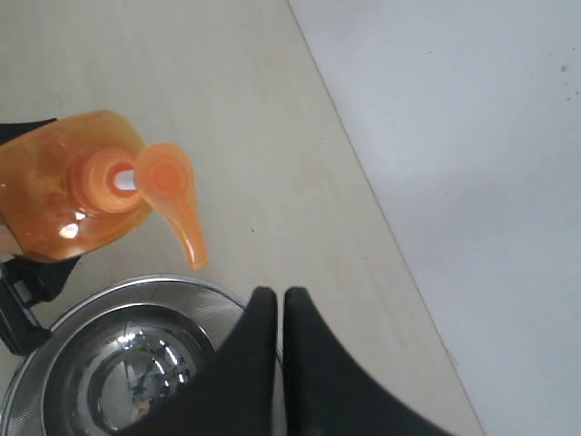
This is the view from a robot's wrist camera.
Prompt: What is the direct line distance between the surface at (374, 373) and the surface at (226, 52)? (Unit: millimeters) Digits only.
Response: 436

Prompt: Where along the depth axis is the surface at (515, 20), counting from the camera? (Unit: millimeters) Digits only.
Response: 382

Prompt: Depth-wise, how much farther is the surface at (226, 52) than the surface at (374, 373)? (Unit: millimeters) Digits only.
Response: 90

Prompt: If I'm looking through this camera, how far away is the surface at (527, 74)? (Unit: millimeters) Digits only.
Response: 381

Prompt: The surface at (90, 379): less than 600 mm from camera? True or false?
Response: true

